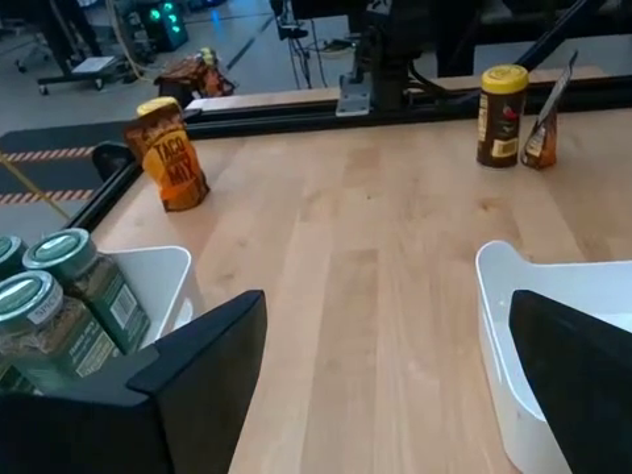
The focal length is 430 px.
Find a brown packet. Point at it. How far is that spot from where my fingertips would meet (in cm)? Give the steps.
Where the fingertips would meet: at (388, 316), depth ≈ 11.0 cm
Brown packet: at (156, 133), depth ≈ 47.6 cm
Ahead = object depth - fingertip depth = 47.6 - 11.0 = 36.6 cm
Right of the fingertips ≈ -22.6 cm
Down from the fingertips ≈ -14.0 cm
Total distance = √(ahead² + right² + down²) = √(36.6² + (-22.6)² + (-14.0)²) = 45.2 cm
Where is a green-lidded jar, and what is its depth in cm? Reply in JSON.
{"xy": [65, 256], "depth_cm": 29.1}
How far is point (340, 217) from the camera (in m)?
0.476
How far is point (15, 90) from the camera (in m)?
4.209
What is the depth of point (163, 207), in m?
0.526
